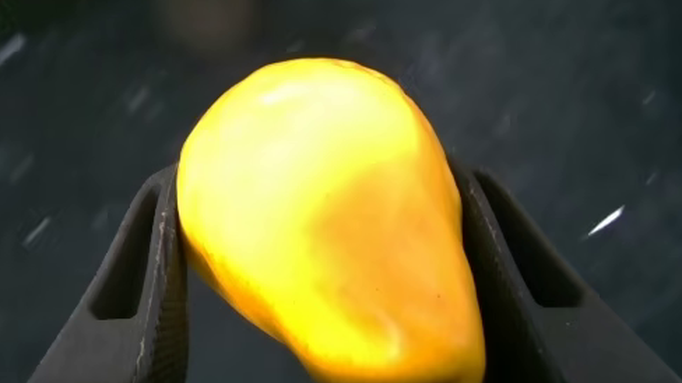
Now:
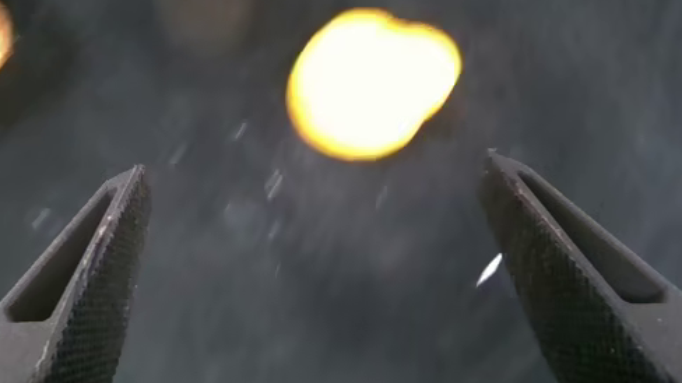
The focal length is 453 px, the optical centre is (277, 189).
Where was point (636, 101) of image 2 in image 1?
out of view
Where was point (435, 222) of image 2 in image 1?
[559, 158]
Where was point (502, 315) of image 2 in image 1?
[616, 269]
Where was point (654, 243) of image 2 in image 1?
out of view
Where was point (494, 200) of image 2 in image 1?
on the gripper
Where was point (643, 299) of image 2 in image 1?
on the gripper
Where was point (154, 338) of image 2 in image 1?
hidden
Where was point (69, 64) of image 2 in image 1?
out of view
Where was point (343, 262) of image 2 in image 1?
hidden
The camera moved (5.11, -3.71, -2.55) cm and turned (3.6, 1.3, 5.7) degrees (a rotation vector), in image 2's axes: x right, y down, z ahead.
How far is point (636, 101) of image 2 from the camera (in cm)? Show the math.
Same point in image 1: out of view, so can't triangulate
Depth ≈ 30.8 cm
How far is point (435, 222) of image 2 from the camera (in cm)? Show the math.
Same point in image 1: (559, 158)
Lens distortion: small
Without the rotation = (559, 158) rotated by (-3.6, -1.3, -5.7) degrees = (541, 160)
Parallax in x = 541 - 435 = 106 px
Pixels from centre = 541 - 277 = 264 px
Depth = (focal length · move right - pixels from centre · move ahead) / parallax = (453 · 5.11 - 264 · (-2.55)) / 106 = (2314.83 - (-673.2)) / 106 = 2988.03 / 106 = 28.2 cm
